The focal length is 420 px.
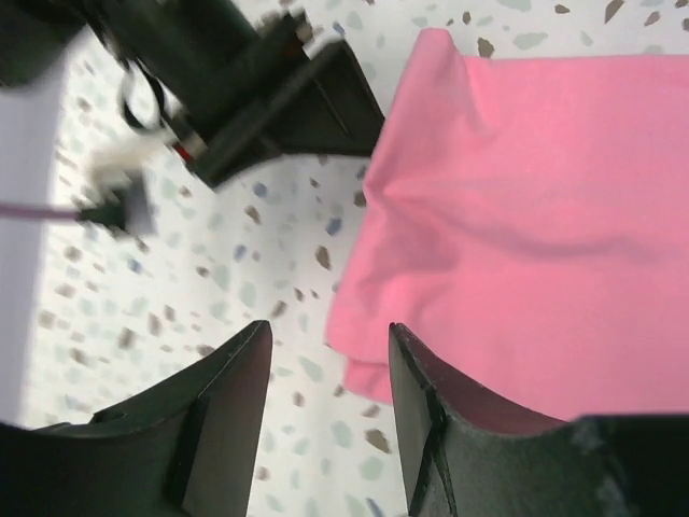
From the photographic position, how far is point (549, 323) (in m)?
0.237

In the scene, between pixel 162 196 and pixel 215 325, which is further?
pixel 162 196

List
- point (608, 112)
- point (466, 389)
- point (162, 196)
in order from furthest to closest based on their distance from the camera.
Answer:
point (162, 196)
point (608, 112)
point (466, 389)

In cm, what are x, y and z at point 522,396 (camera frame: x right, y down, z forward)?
(9.8, 7.7, 23.8)

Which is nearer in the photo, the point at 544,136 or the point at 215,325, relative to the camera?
the point at 544,136

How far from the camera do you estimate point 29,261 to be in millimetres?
478

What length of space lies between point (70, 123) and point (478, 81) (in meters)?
0.469

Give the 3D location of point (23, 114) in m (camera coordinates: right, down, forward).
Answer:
(-0.381, -0.171, 0.481)

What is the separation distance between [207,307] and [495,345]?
0.245 meters

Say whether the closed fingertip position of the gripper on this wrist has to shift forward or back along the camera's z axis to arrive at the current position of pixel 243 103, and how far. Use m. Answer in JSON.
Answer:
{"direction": "forward", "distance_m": 0.057}

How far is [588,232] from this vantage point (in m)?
0.235

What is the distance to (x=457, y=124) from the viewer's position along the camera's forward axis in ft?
0.886

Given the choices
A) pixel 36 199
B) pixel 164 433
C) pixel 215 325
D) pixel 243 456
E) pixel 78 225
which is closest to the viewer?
pixel 164 433

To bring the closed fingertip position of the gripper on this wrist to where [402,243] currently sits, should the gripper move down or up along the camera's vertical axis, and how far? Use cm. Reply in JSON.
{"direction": "up", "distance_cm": 3.6}

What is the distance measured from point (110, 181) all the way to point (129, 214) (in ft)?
0.062

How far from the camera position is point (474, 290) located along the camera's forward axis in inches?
10.04

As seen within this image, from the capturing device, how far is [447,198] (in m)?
0.267

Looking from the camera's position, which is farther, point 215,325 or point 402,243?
point 215,325

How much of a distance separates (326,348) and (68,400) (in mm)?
297

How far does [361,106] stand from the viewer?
236 mm

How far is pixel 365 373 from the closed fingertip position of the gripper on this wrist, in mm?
161

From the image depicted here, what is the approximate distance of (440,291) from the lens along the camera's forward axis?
266 mm

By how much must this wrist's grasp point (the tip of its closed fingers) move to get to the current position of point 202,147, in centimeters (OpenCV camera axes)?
(-6.3, -8.0, 5.3)

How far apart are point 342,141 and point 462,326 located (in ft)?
0.432

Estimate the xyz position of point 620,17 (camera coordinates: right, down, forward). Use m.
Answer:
(0.175, -0.159, 0.270)

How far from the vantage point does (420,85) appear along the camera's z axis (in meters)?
0.260

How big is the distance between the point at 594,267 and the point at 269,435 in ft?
0.843
